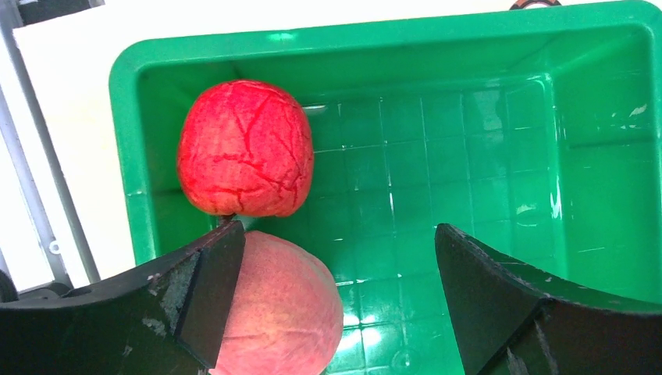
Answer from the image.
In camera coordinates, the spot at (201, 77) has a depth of 15.1 centimetres.
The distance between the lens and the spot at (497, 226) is 21.1 centimetres.
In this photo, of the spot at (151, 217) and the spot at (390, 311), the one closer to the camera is the spot at (151, 217).
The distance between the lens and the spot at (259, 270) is 13.9 centimetres.
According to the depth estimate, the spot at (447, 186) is 20.8 centimetres from the camera.
